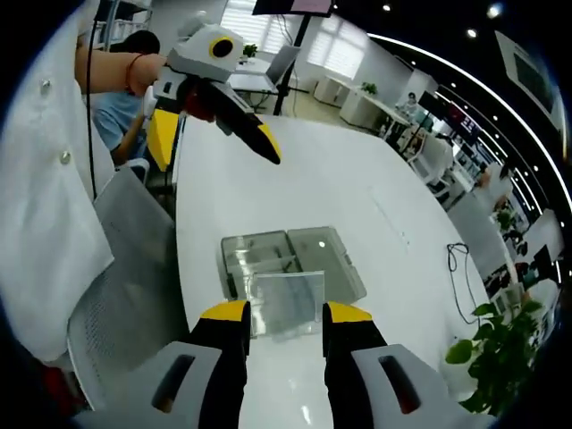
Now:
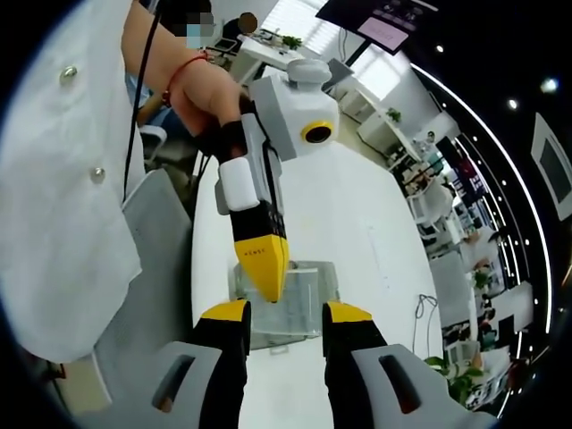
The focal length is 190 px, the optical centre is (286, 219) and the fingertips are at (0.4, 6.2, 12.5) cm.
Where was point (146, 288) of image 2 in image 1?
[131, 288]
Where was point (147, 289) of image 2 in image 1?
[132, 289]
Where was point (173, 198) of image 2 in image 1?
[146, 195]
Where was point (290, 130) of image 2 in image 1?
[197, 59]
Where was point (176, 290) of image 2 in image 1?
[165, 289]
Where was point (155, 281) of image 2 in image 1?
[140, 280]
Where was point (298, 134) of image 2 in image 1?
[207, 56]
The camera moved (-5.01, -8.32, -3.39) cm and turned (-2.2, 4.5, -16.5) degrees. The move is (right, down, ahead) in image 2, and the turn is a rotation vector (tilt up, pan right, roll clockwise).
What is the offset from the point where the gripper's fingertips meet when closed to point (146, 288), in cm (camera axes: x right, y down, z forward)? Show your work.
In image 1: (131, 288)
Lens distortion: too large to triangulate
Depth ~ 18.8 cm
Right of the camera ~ -18.6 cm
Down from the camera ~ 9.2 cm
From the fingertips = (right, down, depth) - fingertips = (-18.6, 9.2, 18.8) - (0.4, 6.2, 12.5) = (-19.0, 3.0, 6.3) cm
Is that point where the fingertips would close? no
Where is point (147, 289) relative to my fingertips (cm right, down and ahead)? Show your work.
In image 1: (132, 289)
Lens distortion: too large to triangulate
Depth ~ 19.0 cm
Right of the camera ~ -18.6 cm
Down from the camera ~ 9.4 cm
From the fingertips = (right, down, depth) - fingertips = (-18.6, 9.4, 19.0) - (0.4, 6.2, 12.5) = (-19.0, 3.2, 6.5) cm
Is that point where the fingertips would close? no
